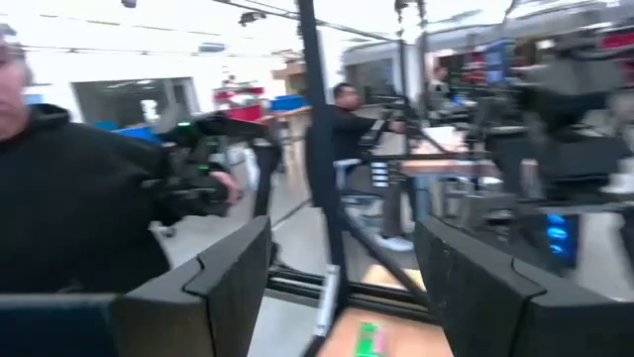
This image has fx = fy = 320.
point (x=357, y=315) → point (x=313, y=43) length (centimeters) ... 59
proximity winner point (x=86, y=59) vs point (x=313, y=43) ... point (x=313, y=43)
point (x=434, y=41) observed depth (centimeters) ... 424
point (x=86, y=59) to point (x=434, y=41) straight line (centimeters) ... 447
point (x=468, y=28) z distance from camera (centimeters) ... 407
